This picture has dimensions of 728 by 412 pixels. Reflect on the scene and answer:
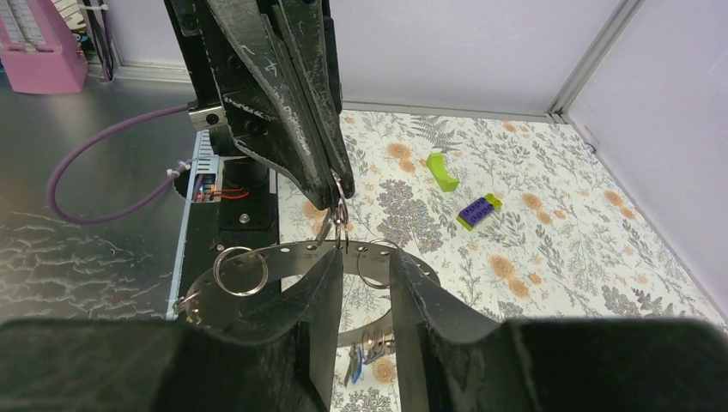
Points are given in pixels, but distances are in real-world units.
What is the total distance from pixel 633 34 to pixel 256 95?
0.926 metres

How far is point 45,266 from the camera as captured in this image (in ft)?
1.432

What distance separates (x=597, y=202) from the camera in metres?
0.730

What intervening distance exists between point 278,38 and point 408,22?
0.687 metres

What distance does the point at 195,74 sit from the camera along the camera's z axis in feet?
0.591

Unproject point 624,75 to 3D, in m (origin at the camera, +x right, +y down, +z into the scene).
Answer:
(0.561, -0.295, 0.802)

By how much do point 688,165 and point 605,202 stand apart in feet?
0.490

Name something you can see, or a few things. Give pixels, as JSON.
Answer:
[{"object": "keyring", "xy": [263, 279]}, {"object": "keys", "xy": [365, 356]}, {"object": "small wire ring", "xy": [339, 190]}]

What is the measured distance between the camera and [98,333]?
33 mm

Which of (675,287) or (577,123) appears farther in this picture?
(577,123)

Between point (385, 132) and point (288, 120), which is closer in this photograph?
point (288, 120)

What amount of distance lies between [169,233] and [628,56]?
0.952 m

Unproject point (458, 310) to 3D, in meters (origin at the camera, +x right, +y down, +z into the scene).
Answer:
(0.020, 0.023, 0.084)

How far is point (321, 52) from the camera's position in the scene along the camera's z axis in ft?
0.473

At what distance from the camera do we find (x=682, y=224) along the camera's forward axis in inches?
27.53

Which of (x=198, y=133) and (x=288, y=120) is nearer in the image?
(x=288, y=120)

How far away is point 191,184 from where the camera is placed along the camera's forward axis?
21.93 inches

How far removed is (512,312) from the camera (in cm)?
53.0
